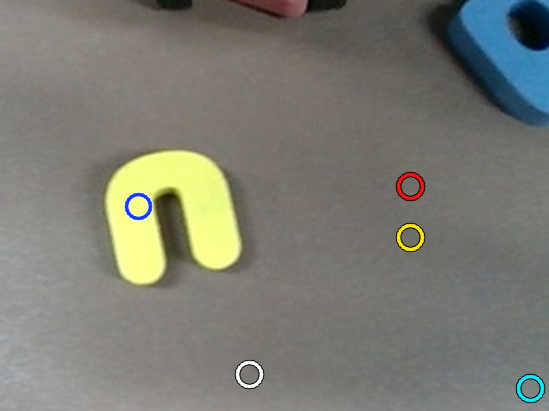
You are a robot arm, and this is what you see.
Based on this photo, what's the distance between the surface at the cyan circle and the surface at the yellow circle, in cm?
3.9 cm
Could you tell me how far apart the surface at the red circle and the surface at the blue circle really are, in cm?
5.6 cm
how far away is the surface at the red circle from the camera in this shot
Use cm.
15.9 cm
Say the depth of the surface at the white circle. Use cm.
14.8 cm
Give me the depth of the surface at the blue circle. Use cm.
14.3 cm
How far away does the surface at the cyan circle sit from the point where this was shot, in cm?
15.6 cm
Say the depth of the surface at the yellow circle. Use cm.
15.7 cm
